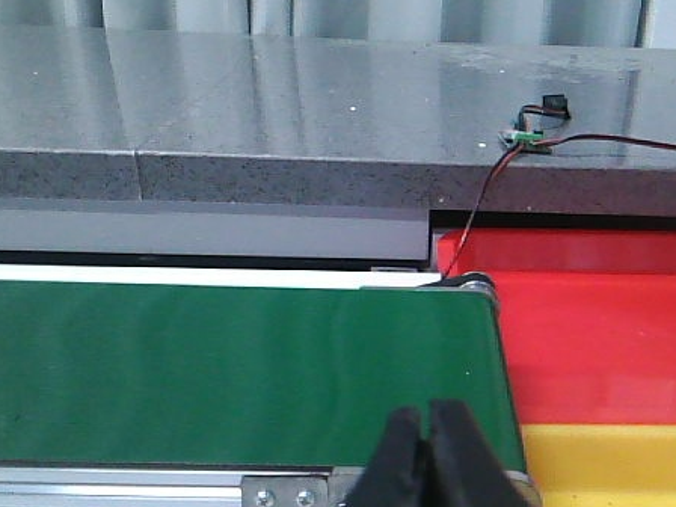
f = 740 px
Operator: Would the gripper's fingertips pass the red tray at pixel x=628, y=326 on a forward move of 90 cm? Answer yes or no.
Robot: yes
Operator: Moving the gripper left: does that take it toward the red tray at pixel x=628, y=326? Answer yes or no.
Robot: no
